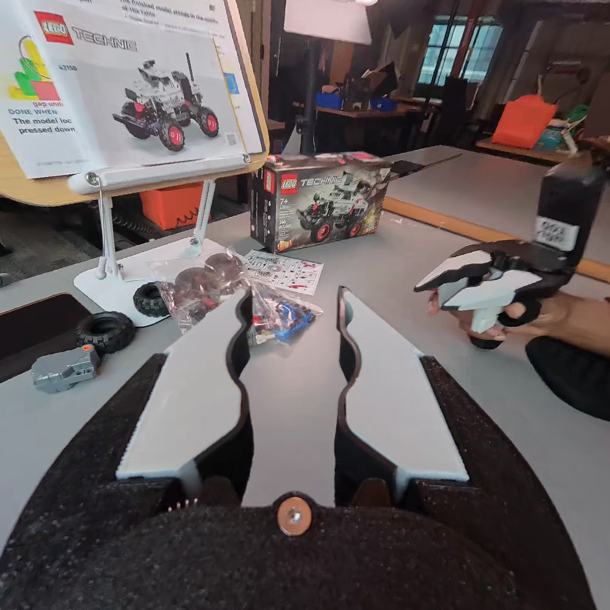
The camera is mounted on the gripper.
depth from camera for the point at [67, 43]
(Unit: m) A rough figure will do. 0.27 m.
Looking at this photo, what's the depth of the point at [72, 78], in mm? 274 mm.
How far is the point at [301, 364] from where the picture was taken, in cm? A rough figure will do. 34 cm.
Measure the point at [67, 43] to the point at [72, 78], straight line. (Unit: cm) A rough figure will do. 3 cm.
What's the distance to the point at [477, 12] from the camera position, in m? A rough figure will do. 4.79 m.
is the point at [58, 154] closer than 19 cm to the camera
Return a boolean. False
